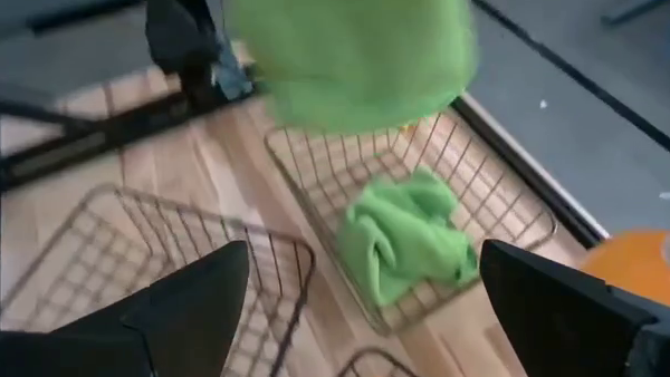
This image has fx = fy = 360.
Question: The spot at (352, 365) is less than 30 cm from camera, true? Return a boolean.
Answer: False

Question: Kindly provide the distance between the spot at (481, 147) and the spot at (603, 286). In cm, please. A rough figure will do.
Answer: Approximately 54 cm.

Question: Please report the distance between the lens and the spot at (501, 10). In cm, please. A rough figure will do.
Answer: Approximately 224 cm.

Question: I'd like the distance from the camera to the spot at (481, 147). In cm, please. A rough figure will do.
Answer: Approximately 58 cm.

Question: The spot at (603, 286) and the spot at (485, 9): how much farther off is the second one in cm? A rough figure will do.
Answer: Approximately 220 cm.

Question: Distance of the spot at (372, 254) from the lens in cm? A rough figure will do.
Answer: Approximately 41 cm.

Question: how far away is the spot at (424, 210) from the camera in this shot
In cm, please. A rough figure will do.
Answer: Approximately 44 cm.

